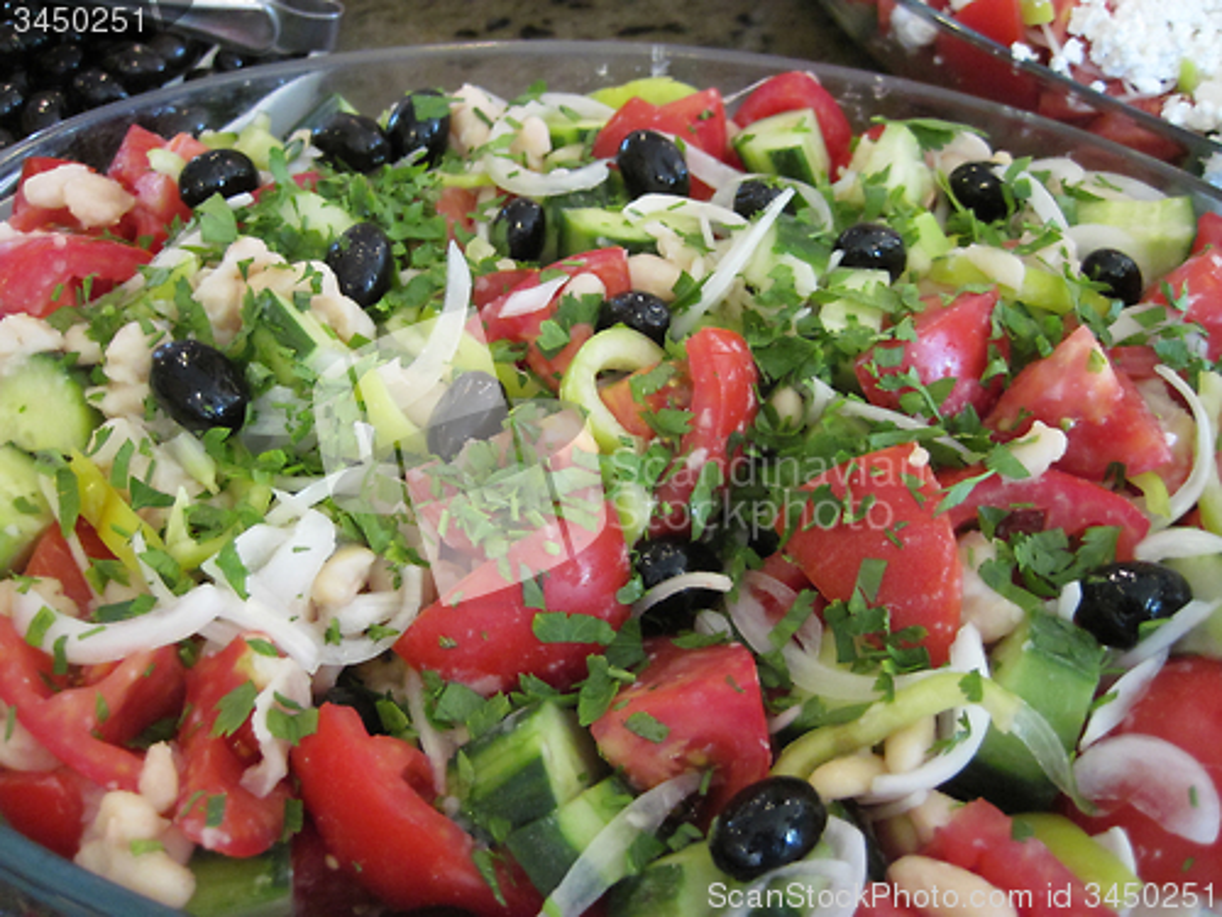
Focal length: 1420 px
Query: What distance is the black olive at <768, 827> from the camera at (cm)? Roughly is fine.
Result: 24 centimetres.
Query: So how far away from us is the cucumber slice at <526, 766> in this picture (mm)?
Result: 256 millimetres.
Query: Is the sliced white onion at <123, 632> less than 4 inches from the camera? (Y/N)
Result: N.
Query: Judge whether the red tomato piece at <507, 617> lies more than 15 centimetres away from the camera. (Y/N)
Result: Y.
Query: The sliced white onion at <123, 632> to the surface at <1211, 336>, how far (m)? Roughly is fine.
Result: 0.25 metres.
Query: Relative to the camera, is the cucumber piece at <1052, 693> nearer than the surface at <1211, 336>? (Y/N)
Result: Y.
